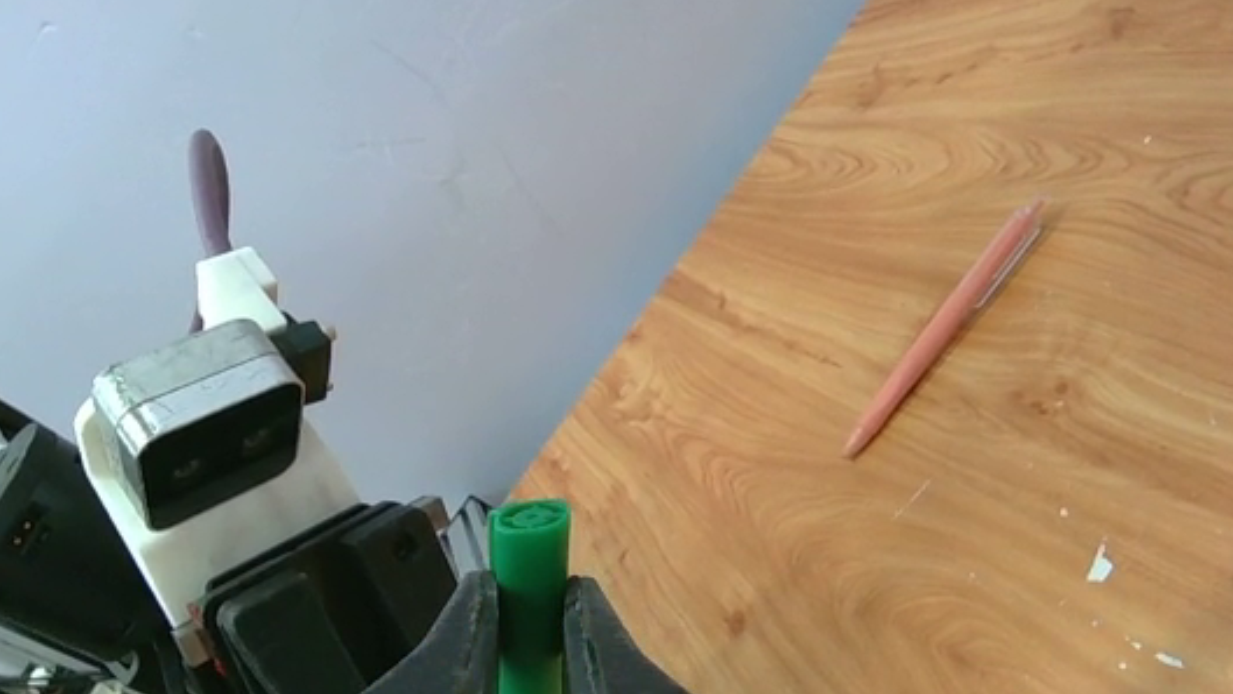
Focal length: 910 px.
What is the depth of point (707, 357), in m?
0.611
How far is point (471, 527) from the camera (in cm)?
80.0
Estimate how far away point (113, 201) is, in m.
0.683
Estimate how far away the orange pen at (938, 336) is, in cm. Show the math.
Physical size ~ 14.6 cm
Endpoints: (845, 455), (1045, 201)
Apparent size = sqrt((1045 - 845)**2 + (455 - 201)**2) = 323 px
Depth = focal length * physical size / apparent size = 910 * 14.6 / 323 = 41.1 cm
